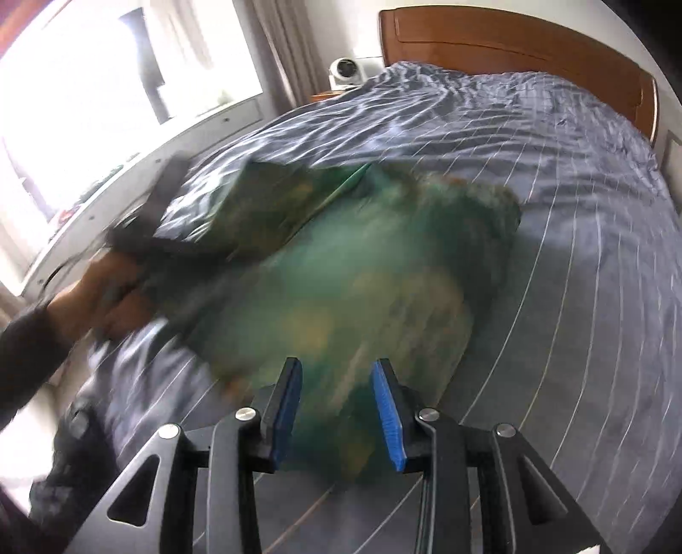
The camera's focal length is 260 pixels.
Is the spot at pixel (349,483) nearer the camera than the spot at pixel (155,423), or is it the reverse? spot at pixel (349,483)
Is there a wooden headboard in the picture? Yes, there is
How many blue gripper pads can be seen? There are two blue pads.
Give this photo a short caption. Handling camouflage fabric over a striped bed
The spot at pixel (349,483) is how far from the garment near (341,272) (cm)? Just the number. 14.6
Looking at this photo, is the garment near (341,272) or the spot at pixel (163,141) farther from where the picture was taken? spot at pixel (163,141)
Is the spot at pixel (411,257) out past 25 centimetres from the camera? No
